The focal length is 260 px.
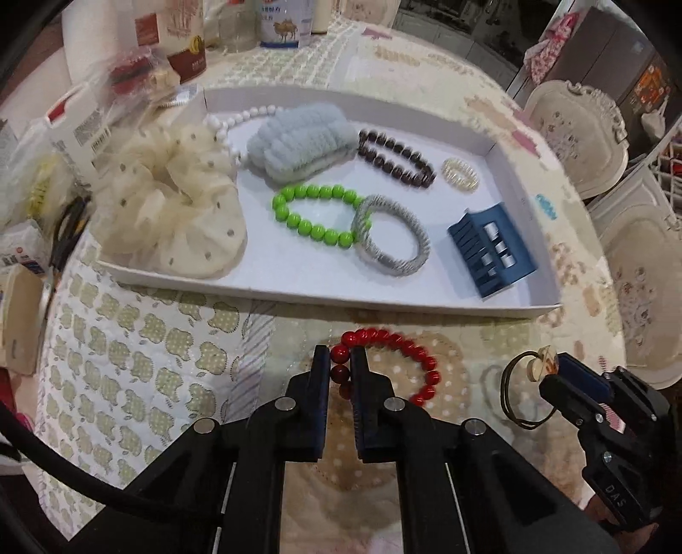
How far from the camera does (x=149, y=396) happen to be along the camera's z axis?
0.387 ft

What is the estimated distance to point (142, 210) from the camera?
0.118m

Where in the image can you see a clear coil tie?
[460, 174]

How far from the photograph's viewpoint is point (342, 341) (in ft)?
0.477

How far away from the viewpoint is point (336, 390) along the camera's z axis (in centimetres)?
14.2

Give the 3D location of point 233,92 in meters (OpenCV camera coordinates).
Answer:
(-0.111, -0.199, 0.198)

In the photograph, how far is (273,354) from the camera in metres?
0.144

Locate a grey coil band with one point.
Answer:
(392,237)

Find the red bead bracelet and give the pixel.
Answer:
(409, 362)

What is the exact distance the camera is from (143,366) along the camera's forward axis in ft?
0.406

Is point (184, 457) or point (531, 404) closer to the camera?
point (184, 457)

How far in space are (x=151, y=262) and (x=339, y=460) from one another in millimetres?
164

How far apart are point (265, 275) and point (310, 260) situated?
30mm

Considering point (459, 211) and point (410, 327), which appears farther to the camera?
point (459, 211)

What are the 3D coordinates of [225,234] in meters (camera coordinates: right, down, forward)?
(-0.071, -0.032, 0.147)

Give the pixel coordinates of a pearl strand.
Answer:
(239, 119)

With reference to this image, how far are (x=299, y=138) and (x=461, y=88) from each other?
0.447 meters

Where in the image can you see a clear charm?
[541, 367]

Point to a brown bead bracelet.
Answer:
(397, 158)

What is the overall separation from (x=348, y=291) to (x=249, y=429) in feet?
0.364

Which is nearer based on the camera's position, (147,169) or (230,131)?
(147,169)

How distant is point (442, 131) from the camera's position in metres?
0.240

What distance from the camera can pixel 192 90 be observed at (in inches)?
9.34
